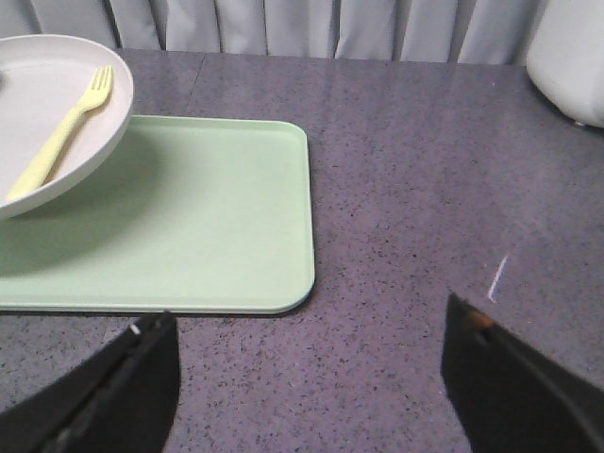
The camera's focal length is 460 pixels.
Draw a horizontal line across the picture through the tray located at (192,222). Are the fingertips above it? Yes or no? no
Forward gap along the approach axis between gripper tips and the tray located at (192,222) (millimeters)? 280 mm
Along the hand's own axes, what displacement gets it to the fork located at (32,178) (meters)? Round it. left by 0.22 m; down by 0.03 m; forward by 0.26 m
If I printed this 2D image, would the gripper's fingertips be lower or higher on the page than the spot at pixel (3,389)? higher
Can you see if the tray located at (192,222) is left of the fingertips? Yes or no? yes
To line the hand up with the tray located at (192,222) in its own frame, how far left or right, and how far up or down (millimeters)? left by 99 mm; down by 77 mm
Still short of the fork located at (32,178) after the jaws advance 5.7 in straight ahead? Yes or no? yes
